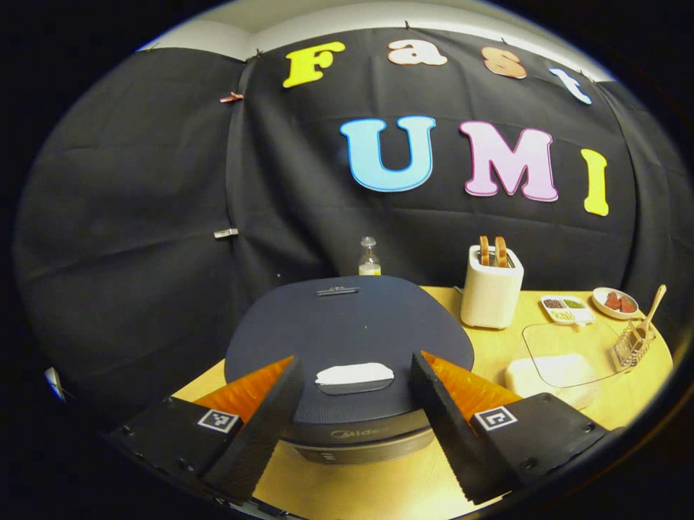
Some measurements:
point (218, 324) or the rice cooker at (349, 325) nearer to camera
the rice cooker at (349, 325)
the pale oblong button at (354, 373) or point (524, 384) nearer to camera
the pale oblong button at (354, 373)
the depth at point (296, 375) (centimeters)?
13 cm
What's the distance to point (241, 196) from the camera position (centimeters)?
84 cm
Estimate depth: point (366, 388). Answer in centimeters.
13 cm
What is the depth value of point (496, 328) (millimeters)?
419 mm
